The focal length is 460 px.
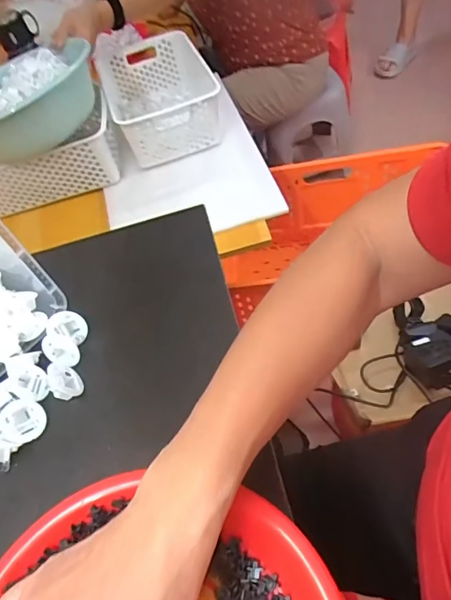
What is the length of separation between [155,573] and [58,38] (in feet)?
3.196

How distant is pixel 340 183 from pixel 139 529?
4.035ft

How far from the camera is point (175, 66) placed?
1.103m

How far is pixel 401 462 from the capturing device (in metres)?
0.478

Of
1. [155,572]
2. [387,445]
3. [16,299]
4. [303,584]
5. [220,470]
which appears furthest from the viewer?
[387,445]

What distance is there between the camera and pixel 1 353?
39.7 cm

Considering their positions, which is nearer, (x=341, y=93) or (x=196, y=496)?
(x=196, y=496)

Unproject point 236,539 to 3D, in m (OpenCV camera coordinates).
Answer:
(0.007, 0.153, 0.281)

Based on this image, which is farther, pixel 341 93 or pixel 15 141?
pixel 341 93

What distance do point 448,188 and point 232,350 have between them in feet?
0.461

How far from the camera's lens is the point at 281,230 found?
4.738 feet

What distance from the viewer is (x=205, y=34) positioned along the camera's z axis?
1.282 meters

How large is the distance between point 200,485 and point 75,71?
0.822 metres

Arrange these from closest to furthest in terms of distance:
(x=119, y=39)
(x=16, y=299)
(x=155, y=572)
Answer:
(x=155, y=572) < (x=16, y=299) < (x=119, y=39)

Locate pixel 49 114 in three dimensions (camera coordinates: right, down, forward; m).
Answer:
(-0.318, -0.332, 0.875)

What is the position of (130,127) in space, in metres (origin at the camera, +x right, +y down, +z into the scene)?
(-0.177, -0.321, 0.900)

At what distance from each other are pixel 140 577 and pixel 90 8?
102.0 centimetres

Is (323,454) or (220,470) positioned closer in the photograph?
(220,470)

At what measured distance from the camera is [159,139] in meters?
0.938

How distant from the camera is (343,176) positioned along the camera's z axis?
1.286m

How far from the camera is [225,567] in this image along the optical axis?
27.2 cm

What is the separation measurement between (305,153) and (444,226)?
1601 millimetres

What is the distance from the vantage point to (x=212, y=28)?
1259mm
